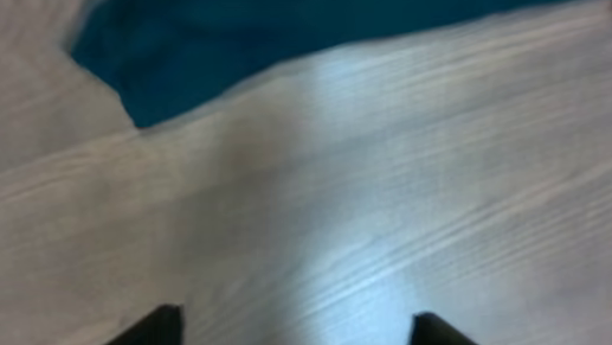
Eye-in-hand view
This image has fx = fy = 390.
In the wrist camera, up or down from the end effector centerline, how far is the dark garment at column 186, row 32 in m? Answer in a sentence.
Answer: In the gripper frame, the vertical correction needed to align with the dark garment at column 186, row 32 is 0.052 meters up.
The dark garment at column 186, row 32 — how far ahead of the fingertips along the approach axis in m? Answer in a sentence.
Answer: Along the gripper's pointing direction, the dark garment at column 186, row 32 lies ahead of the fingertips by 0.232 meters.
How far sideways must you move the gripper to be aligned with the dark garment at column 186, row 32 in m? Answer in a sentence.
Answer: With respect to the gripper tips, the lateral displacement of the dark garment at column 186, row 32 is 0.083 meters left.
